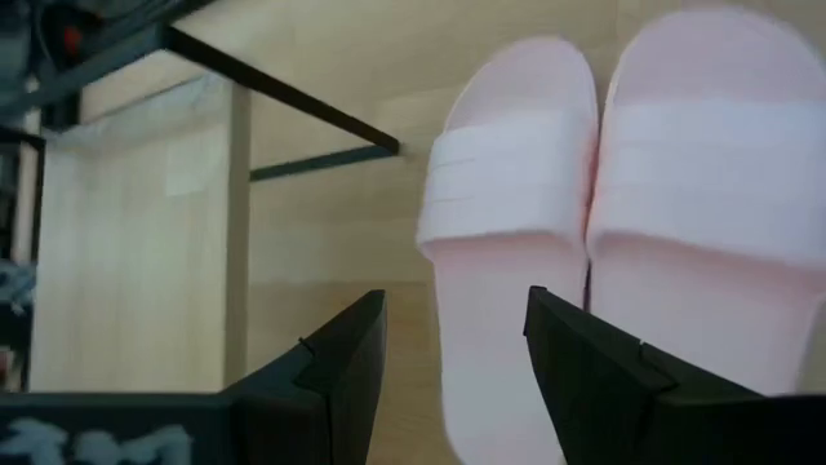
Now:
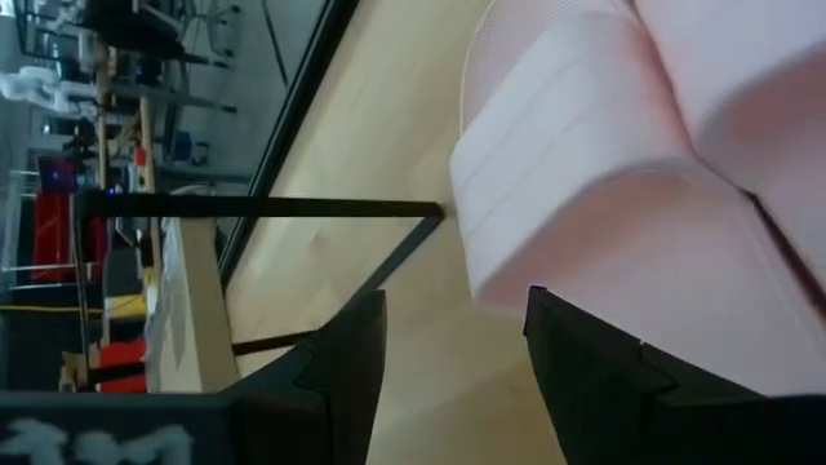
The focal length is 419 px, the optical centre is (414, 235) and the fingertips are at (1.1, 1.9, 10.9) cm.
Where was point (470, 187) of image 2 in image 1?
[441, 170]
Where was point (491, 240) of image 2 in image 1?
[446, 218]
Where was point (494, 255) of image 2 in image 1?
[449, 229]
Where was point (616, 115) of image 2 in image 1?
[556, 195]
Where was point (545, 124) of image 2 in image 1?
[515, 171]
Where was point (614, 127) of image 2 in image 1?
[552, 202]
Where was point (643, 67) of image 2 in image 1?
[584, 168]
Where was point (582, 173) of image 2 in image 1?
[523, 219]
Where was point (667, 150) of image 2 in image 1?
[572, 230]
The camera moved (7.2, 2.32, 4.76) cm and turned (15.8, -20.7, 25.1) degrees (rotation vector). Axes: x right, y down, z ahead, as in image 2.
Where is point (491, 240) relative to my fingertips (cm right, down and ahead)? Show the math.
In image 1: (446, 218)
Lens distortion: small
Without the rotation = (446, 218) rotated by (-15.8, 20.7, -25.1) degrees = (623, 287)
Disparity in x = 623 - 491 = 132 px
Pixels from centre = 623 - 414 = 209 px
Depth = (focal length * move right - pixels from centre * move ahead) / disparity = (419 * 7.2 - 209 * 4.76) / 132 = (3016.8 - 994.84) / 132 = 2021.96 / 132 = 15.3 cm
Right of the camera = (x - centre x) * depth / focal length = (491 - 414) * 15.3 / 419 = 2.8 cm
Down from the camera = (y - centre y) * depth / focal length = (240 - 235) * 15.3 / 419 = 0.2 cm
Offset = (right, down, depth) - fingertips = (2.8, 0.2, 15.3) - (1.1, 1.9, 10.9) = (1.7, -1.7, 4.4) cm
Between the fingers? no
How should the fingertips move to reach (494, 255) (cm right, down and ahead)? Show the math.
In image 1: (449, 229)
Lens distortion: small
Without the rotation = (449, 229) rotated by (-15.8, 20.7, -25.1) degrees = (633, 297)
Disparity in x = 633 - 494 = 139 px
Pixels from centre = 633 - 414 = 219 px
Depth = (focal length * move right - pixels from centre * move ahead) / disparity = (419 * 7.2 - 219 * 4.76) / 139 = (3016.8 - 1042.44) / 139 = 1974.36 / 139 = 14.2 cm
Right of the camera = (x - centre x) * depth / focal length = (494 - 414) * 14.2 / 419 = 2.7 cm
Down from the camera = (y - centre y) * depth / focal length = (255 - 235) * 14.2 / 419 = 0.7 cm
Offset = (right, down, depth) - fingertips = (2.7, 0.7, 14.2) - (1.1, 1.9, 10.9) = (1.6, -1.2, 3.3) cm
Between the fingers? no
